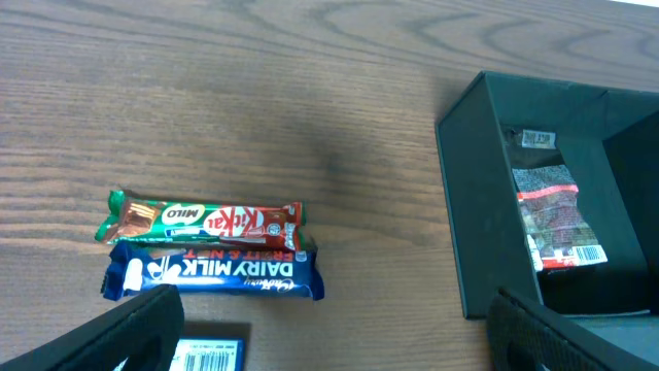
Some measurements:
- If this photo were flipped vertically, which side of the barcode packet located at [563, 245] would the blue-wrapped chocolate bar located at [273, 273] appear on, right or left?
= left
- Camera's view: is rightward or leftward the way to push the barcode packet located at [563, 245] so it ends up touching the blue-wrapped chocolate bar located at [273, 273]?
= leftward
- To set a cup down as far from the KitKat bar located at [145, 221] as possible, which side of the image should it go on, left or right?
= right
